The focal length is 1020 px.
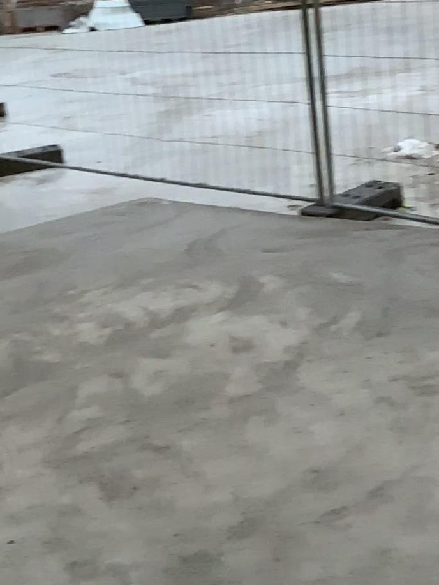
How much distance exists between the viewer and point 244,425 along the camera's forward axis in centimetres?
331

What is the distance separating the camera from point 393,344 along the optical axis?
3.80 meters

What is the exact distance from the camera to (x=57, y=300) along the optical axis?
4912mm

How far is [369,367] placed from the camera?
3.61 meters

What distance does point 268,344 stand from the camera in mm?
3986

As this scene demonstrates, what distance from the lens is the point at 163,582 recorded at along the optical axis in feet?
8.21

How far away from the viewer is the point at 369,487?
2805mm

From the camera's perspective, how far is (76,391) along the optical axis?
3.79m

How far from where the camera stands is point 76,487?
3.06 meters
